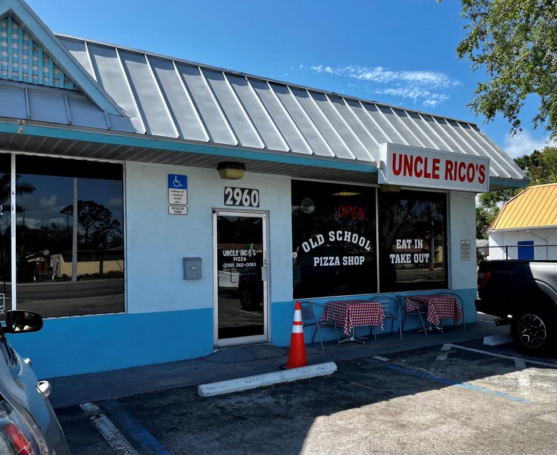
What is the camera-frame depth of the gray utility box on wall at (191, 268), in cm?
742.6
